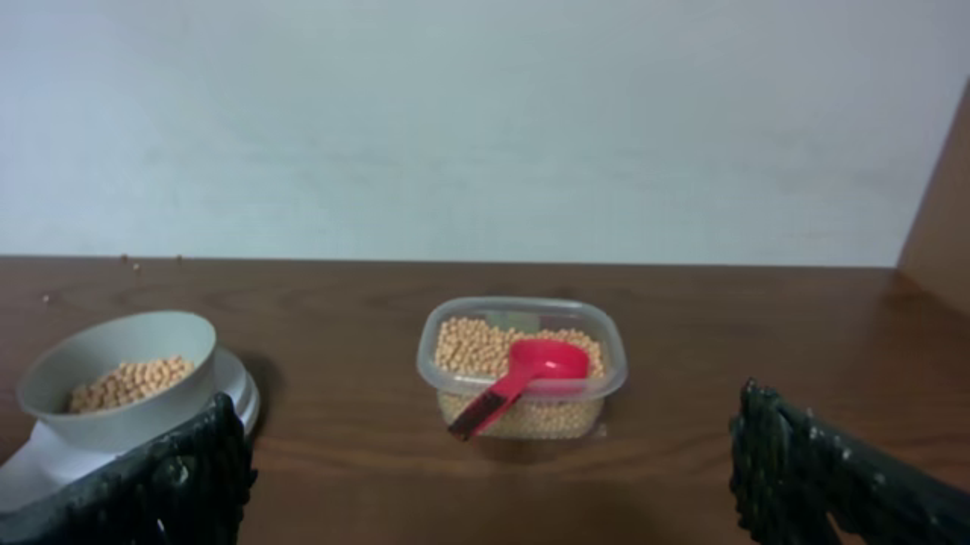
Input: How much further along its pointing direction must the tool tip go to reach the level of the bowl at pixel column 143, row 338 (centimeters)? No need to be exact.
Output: 26
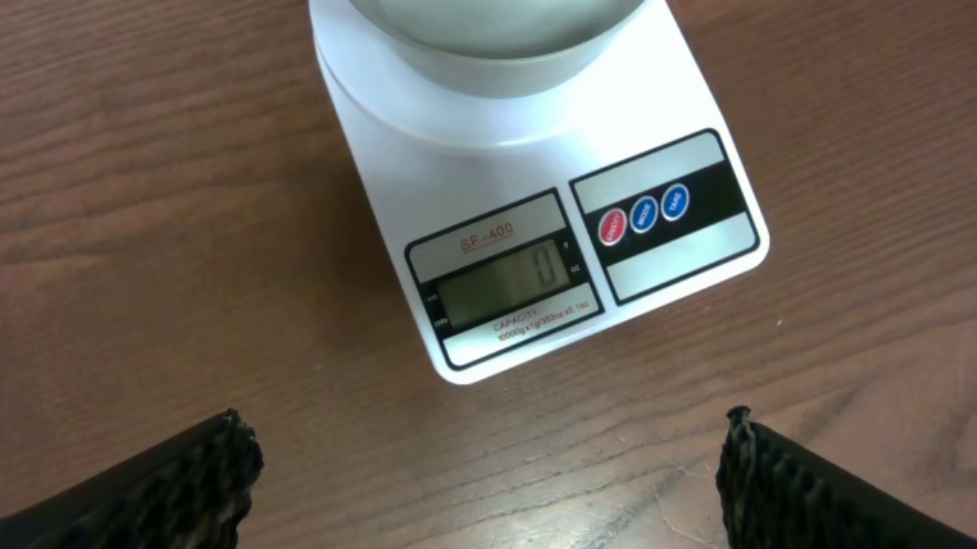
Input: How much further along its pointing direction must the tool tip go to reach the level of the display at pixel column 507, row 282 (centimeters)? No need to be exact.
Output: 11
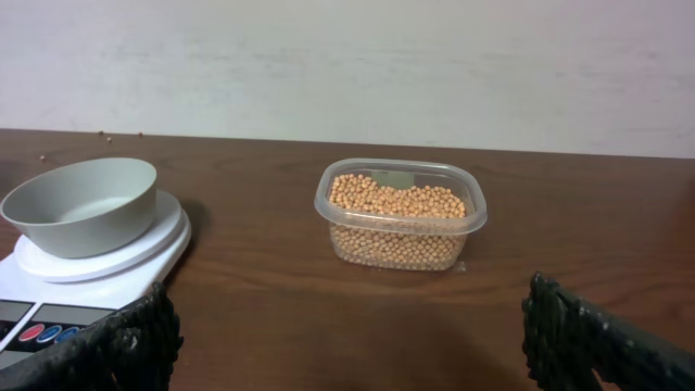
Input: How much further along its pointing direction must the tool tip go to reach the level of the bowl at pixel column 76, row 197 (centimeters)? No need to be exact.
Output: 25
